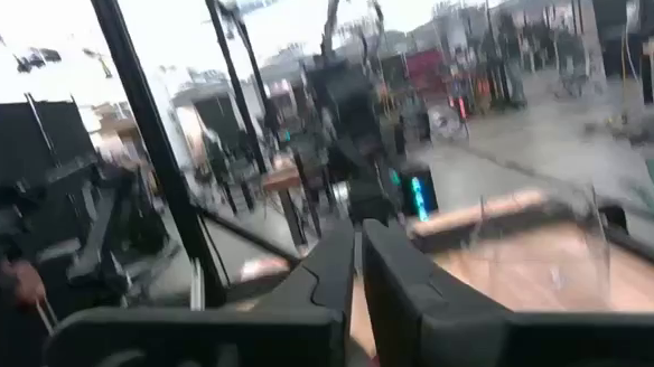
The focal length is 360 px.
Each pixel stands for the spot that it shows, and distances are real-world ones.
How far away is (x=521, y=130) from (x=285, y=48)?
253.9 cm

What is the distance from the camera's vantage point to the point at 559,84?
3550mm

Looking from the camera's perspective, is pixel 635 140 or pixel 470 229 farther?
pixel 635 140

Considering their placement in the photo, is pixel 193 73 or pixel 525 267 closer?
pixel 525 267

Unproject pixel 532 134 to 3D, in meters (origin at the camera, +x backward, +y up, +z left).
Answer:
(-3.607, 0.487, -2.053)

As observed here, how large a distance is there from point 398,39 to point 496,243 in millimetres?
3164

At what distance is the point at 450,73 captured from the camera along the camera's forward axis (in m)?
3.571

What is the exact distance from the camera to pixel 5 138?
170.0cm

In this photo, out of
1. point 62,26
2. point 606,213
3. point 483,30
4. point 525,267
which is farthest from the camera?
point 483,30

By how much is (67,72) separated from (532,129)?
423.8 cm

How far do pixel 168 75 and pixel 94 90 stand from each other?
1.920 feet

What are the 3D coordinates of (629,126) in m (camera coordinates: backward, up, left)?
(-3.062, 0.481, -2.577)

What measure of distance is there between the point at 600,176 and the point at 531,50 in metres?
1.557

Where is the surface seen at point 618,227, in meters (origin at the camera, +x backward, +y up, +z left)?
(-0.618, -0.076, -0.500)

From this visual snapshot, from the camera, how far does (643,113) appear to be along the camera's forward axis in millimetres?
3002

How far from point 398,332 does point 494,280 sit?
1.896ft

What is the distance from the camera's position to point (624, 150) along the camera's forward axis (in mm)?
2853

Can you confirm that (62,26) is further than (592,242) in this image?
Yes

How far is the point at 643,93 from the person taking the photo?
9.807 ft

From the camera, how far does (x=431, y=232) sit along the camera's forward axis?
737 mm

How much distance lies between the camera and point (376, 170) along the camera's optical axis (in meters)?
0.443

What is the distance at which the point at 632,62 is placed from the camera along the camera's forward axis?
3.009m

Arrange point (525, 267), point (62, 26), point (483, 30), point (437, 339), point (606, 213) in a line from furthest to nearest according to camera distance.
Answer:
1. point (483, 30)
2. point (62, 26)
3. point (606, 213)
4. point (525, 267)
5. point (437, 339)
